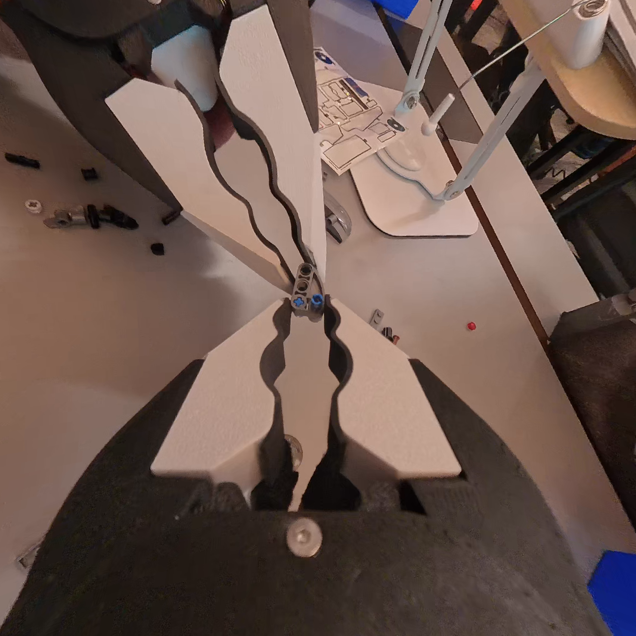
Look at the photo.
Which is further into the scene, the point at (14,458) or the point at (443,146)?
Answer:
Seen from the camera, of the point at (14,458) and the point at (443,146) the further one is the point at (443,146).
What is the distance between the camera and the point at (395,109)?
Answer:
Looking through the camera, the point at (395,109) is about 15.6 inches away.
Q: distance between the point at (14,458) and the point at (494,439)?
Answer:
The 3D distance between the point at (14,458) and the point at (494,439) comes to 8.2 inches.
I'm trying to tell which is farther from the camera, the point at (544,124) or the point at (354,499).
Answer:
Of the point at (544,124) and the point at (354,499), the one sitting further away is the point at (544,124).
Can you tell me whether the point at (494,439) or the point at (22,221) is closer to the camera?
Answer:
Checking the point at (494,439) against the point at (22,221), the one with less depth is the point at (494,439).
how far the point at (354,499) from the point at (22,221)
Answer:
Straight-line distance, the point at (354,499) to the point at (22,221): 10.8 inches.
